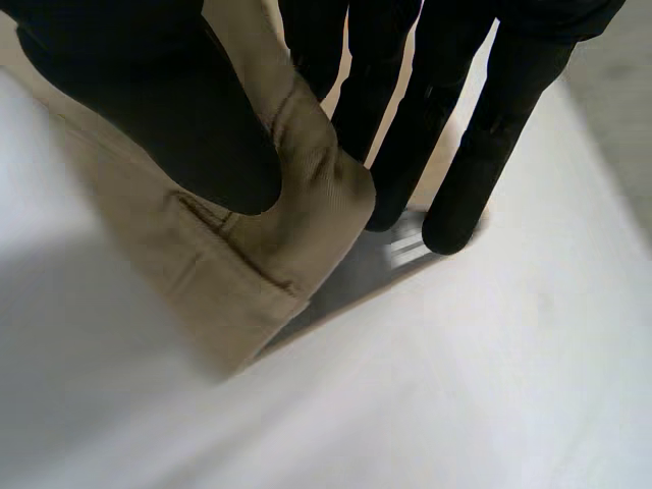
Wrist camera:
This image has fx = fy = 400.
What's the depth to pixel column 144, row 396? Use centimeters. 17 centimeters.
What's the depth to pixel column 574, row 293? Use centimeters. 42 centimeters.
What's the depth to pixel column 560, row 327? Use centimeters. 38 centimeters.
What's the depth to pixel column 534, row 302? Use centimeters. 37 centimeters.
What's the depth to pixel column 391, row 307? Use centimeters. 27 centimeters.
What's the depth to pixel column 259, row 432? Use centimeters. 19 centimeters.
